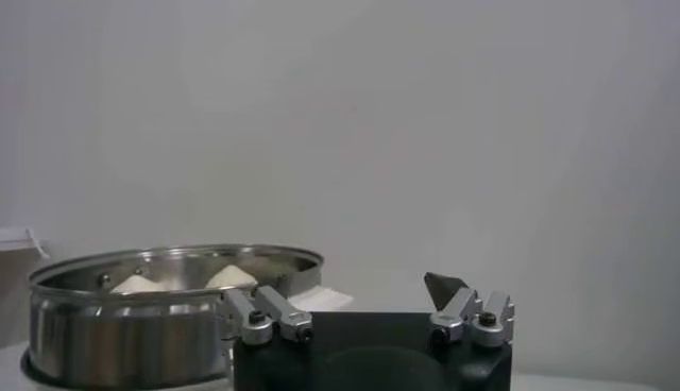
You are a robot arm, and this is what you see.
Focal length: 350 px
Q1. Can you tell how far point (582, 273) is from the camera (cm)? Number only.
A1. 55.4

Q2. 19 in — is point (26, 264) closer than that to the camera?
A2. No

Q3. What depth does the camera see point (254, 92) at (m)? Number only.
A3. 0.708

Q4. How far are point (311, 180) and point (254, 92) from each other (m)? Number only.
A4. 0.216

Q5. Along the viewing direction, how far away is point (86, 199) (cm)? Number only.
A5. 78.9

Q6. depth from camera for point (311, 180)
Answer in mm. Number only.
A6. 677

